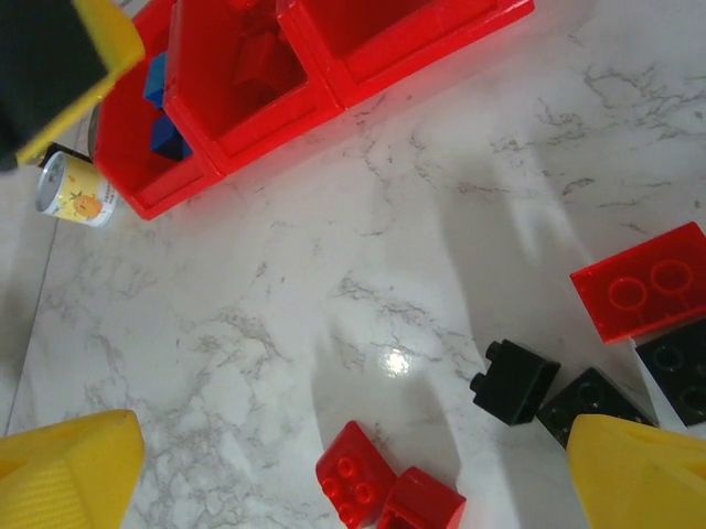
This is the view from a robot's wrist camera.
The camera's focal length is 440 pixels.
Query: Please say if the red oblong brick at (640, 281) is on the left or right of the tool. Reply in plain English.
Result: In this image, the red oblong brick at (640, 281) sits on the gripper's right.
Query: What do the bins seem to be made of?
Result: They seem to be made of plastic.
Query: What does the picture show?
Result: Red and black toy bricks lie on a white marbled surface near red bins and a small can, with yellow gripper fingers at the edges.
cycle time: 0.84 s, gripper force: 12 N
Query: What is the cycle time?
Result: 0.84 s
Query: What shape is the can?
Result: The can is a cylinder.
